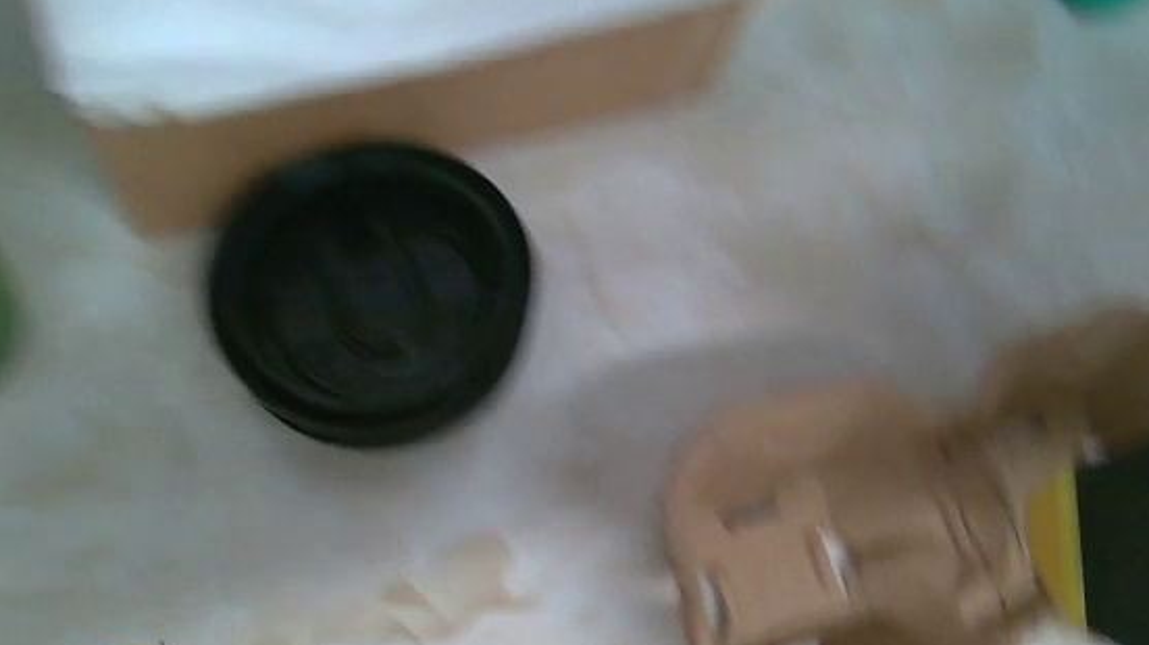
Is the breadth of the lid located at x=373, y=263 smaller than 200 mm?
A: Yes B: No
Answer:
A
